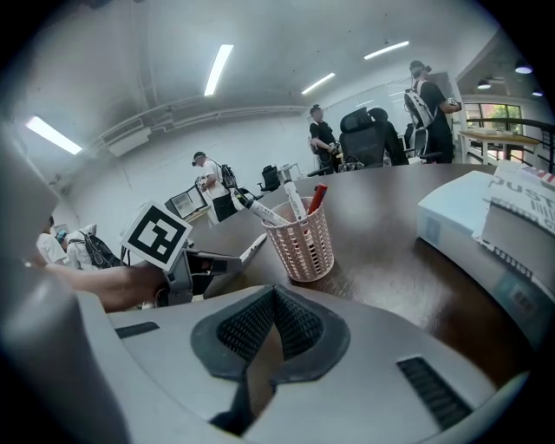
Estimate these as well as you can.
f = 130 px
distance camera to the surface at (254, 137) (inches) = 145.0
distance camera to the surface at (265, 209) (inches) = 6.9
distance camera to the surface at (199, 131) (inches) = 111.5
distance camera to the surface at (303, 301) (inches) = 3.2
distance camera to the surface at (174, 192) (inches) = 106.7
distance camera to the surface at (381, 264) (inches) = 5.7
